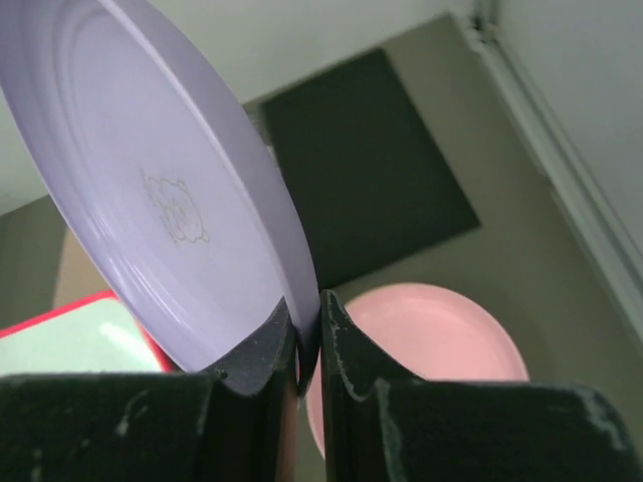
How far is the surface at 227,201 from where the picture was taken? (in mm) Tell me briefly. In camera coordinates, the surface at 227,201 has a depth of 148 millimeters.
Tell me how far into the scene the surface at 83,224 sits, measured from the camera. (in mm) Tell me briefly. The surface at 83,224 sits 219 millimeters from the camera.
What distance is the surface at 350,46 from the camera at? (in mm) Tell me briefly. The surface at 350,46 sits 577 millimeters from the camera.
